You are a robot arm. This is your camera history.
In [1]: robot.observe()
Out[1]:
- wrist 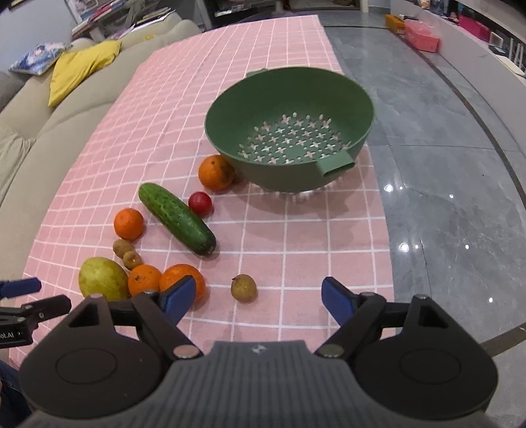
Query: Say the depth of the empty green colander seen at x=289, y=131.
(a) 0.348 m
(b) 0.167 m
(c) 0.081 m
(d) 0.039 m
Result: a
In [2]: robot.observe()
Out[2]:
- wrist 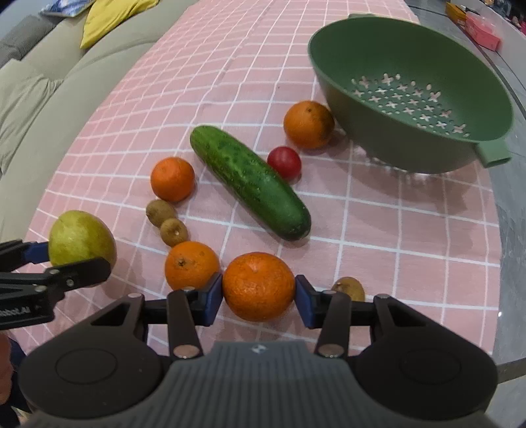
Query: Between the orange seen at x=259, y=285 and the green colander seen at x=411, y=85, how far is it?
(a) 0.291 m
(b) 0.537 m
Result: a
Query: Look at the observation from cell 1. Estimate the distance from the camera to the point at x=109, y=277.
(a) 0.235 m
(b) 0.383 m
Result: a
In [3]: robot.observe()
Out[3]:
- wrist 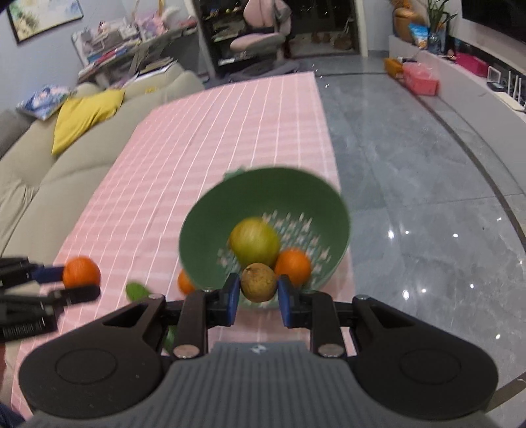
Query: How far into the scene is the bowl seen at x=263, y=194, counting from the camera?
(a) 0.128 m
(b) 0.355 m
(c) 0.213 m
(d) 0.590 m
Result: b
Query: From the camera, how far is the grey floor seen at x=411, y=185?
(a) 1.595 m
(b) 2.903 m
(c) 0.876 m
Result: c
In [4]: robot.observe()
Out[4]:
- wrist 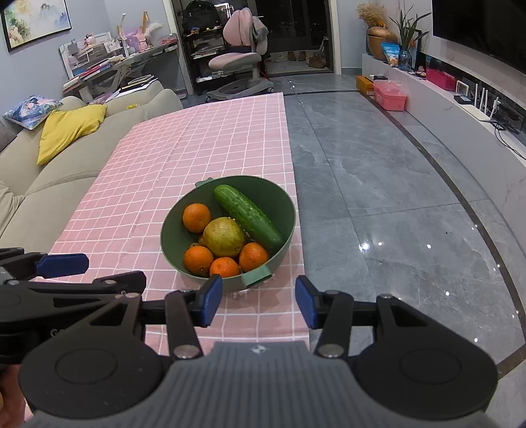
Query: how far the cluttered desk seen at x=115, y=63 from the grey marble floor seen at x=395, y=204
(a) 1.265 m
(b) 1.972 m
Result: b
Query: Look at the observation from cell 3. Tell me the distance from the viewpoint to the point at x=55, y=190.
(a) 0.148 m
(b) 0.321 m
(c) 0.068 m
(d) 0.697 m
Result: d
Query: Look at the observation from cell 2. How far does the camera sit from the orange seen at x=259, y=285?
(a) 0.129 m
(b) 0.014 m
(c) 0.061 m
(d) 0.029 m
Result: a
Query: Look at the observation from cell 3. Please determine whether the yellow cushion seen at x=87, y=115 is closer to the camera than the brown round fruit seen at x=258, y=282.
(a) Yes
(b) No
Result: b
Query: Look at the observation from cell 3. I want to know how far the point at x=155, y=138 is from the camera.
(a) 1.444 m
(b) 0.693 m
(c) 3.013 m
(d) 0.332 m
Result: b
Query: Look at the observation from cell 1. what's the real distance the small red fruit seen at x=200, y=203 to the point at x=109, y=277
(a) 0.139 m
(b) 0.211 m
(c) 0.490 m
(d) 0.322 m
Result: a
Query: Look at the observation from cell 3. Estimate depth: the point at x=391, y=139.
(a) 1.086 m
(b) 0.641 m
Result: a
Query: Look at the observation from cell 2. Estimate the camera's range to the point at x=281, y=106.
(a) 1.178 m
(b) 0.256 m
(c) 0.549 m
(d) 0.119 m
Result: b
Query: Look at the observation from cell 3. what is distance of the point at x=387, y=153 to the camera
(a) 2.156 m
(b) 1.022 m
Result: b
